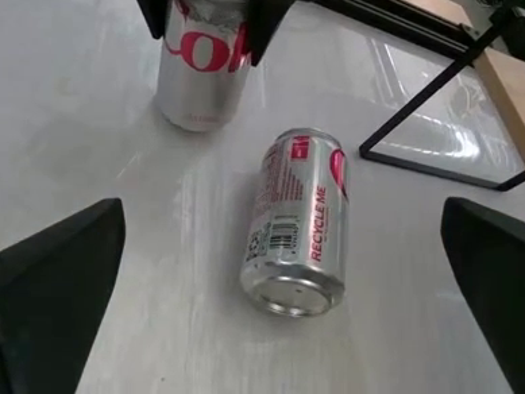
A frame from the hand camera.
Carrying the silver canned beverage @ column 292, row 273 to the can @ column 205, row 64 means a horizontal move to the left in the frame.
Considering only the image's vertical axis, the way the silver canned beverage @ column 292, row 273 lies from the can @ column 205, row 64 is down.
